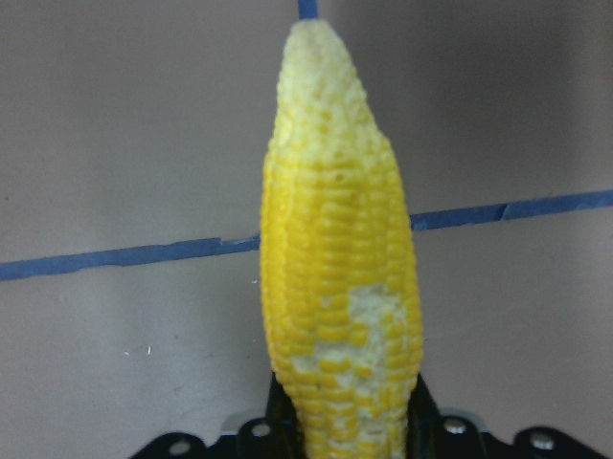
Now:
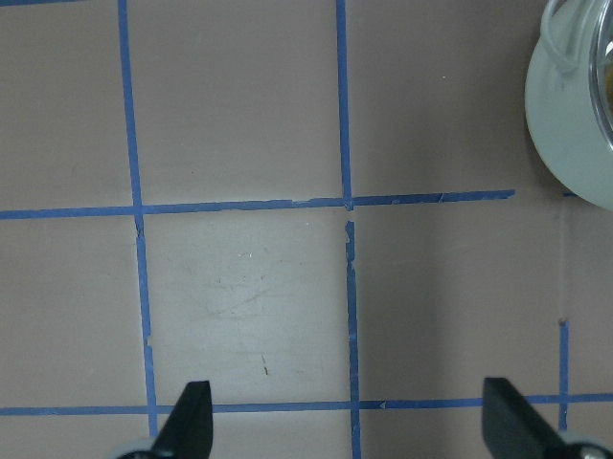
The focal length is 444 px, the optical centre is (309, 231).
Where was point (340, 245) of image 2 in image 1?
hidden
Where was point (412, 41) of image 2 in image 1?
out of view
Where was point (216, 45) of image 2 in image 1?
out of view
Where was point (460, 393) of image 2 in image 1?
out of view
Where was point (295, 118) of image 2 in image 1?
[211, 71]
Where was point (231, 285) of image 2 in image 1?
[119, 407]
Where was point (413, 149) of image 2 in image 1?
[449, 123]
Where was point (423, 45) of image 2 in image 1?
out of view
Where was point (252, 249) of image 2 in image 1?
[152, 337]
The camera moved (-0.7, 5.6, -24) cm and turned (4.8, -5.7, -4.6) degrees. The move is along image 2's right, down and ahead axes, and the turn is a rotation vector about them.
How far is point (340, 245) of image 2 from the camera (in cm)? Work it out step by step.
Same point in image 1: hidden, so can't triangulate
Estimated depth ≈ 49.4 cm
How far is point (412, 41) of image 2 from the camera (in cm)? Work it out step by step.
Same point in image 1: out of view, so can't triangulate
Estimated depth ≈ 47.2 cm
